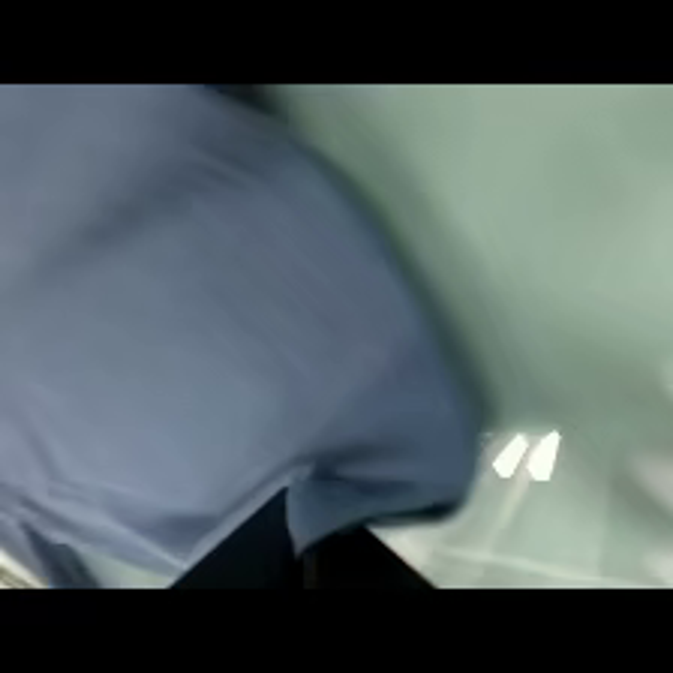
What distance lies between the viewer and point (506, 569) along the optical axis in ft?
0.611

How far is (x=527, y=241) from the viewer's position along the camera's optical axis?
126 millimetres

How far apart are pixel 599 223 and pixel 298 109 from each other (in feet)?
0.216

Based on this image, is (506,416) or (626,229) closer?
(626,229)

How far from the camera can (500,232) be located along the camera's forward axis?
12.9 cm

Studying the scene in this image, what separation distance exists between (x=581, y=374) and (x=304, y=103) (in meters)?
0.079

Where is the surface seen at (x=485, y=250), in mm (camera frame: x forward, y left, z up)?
(133, -37, 24)

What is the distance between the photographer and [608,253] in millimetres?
117

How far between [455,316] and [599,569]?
0.071m

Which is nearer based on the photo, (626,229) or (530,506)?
(626,229)

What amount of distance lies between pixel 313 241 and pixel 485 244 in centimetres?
4.5

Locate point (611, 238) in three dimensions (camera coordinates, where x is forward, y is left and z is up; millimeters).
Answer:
(115, -53, 23)

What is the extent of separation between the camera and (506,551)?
0.598ft

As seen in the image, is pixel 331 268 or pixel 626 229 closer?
pixel 626 229

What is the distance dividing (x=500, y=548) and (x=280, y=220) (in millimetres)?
103

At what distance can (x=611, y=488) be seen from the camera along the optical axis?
0.147 metres

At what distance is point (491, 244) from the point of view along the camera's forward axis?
0.132m

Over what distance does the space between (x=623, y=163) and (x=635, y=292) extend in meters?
0.023

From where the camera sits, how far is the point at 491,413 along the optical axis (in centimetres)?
15.8

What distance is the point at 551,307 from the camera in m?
0.131

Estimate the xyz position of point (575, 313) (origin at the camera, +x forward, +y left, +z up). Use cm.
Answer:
(12.8, -5.3, 1.1)
